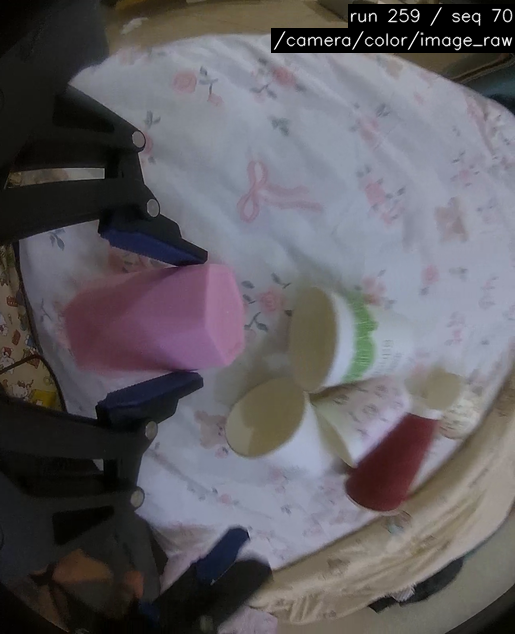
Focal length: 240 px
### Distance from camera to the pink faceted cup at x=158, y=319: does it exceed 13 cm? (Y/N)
N

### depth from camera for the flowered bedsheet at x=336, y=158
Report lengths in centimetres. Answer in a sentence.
The flowered bedsheet at x=336, y=158 sits about 16.2 cm away.

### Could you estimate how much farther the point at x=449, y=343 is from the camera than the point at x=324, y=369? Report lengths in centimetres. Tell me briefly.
About 8.7 cm further away.

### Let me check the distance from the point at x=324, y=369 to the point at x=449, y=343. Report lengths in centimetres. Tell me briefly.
Roughly 20.9 cm.

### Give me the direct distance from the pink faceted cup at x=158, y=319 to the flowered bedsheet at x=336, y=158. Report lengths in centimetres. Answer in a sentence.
That's roughly 18.0 cm.

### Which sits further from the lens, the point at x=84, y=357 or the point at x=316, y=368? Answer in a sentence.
I'd go with the point at x=316, y=368.

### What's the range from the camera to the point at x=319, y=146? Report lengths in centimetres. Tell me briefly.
Maybe 15.8 cm.

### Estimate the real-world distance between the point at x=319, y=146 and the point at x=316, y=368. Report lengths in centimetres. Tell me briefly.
~17.1 cm

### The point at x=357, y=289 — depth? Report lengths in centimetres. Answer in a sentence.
I'd say 19.3 cm.

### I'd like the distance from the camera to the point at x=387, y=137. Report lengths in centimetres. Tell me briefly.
Roughly 15.7 cm.

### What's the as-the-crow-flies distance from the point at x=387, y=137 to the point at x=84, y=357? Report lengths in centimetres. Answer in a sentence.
I'd say 29.1 cm.

